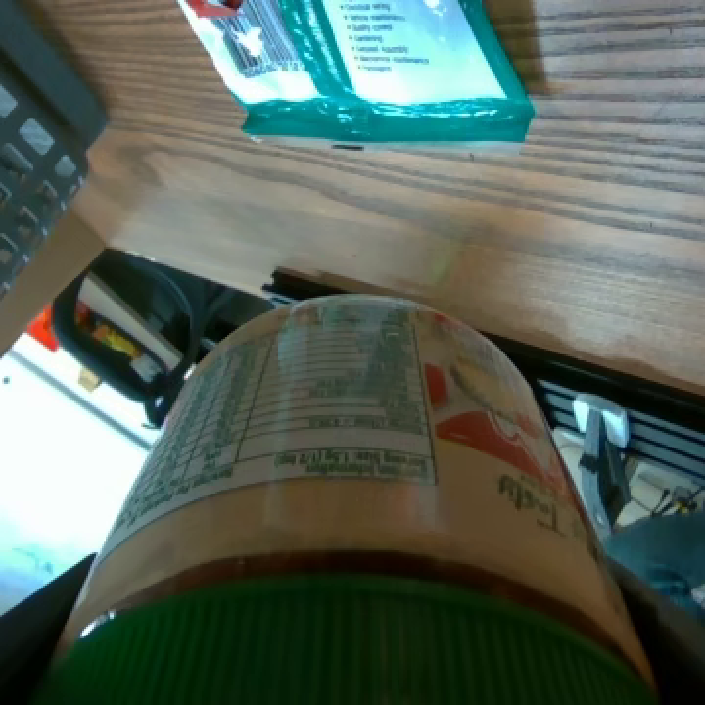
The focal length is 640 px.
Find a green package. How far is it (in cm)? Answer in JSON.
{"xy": [349, 71], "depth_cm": 23.5}
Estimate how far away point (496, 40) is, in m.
0.188
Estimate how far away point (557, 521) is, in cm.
7.2
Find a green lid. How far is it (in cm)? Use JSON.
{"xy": [292, 639], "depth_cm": 5.4}
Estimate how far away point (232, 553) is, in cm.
6.2
